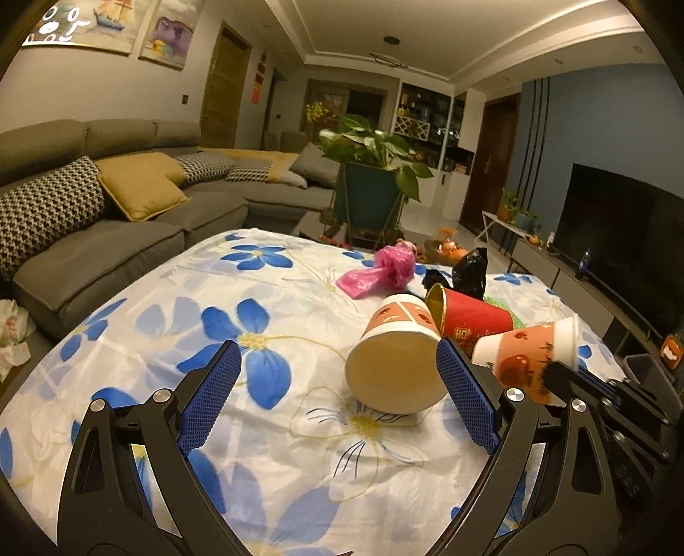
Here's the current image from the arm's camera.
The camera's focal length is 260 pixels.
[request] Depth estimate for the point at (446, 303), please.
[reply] about 8.2 in
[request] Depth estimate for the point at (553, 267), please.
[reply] about 59.5 in
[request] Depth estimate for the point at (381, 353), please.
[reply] about 5.8 in
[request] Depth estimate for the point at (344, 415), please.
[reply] about 6.1 in
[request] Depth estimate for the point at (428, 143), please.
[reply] about 170.5 in
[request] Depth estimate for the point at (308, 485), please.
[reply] about 4.2 in
